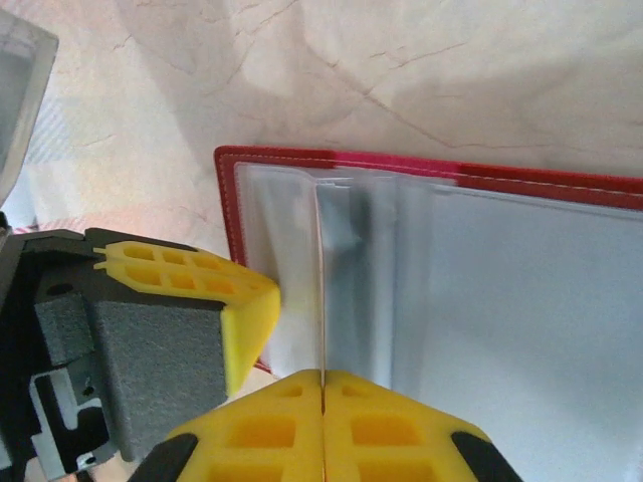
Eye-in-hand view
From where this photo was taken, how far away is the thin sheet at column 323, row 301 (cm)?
The thin sheet at column 323, row 301 sits about 14.3 centimetres away.

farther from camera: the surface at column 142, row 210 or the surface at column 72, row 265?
That would be the surface at column 142, row 210.

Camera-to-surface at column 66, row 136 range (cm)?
32.7 centimetres, roughly.

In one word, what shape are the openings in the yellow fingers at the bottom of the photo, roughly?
Rectangular

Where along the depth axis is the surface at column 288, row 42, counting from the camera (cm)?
The depth is 12.8 centimetres.

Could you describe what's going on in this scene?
A gripper with yellow fingers is working at an open red holder with clear plastic sleeves inside. The holder lies on a pale, creased surface. Another gripper with a yellow finger and a dark body reaches in from the left.

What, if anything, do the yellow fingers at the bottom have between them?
They are pinching the edge of a thin sheet at the open holder.

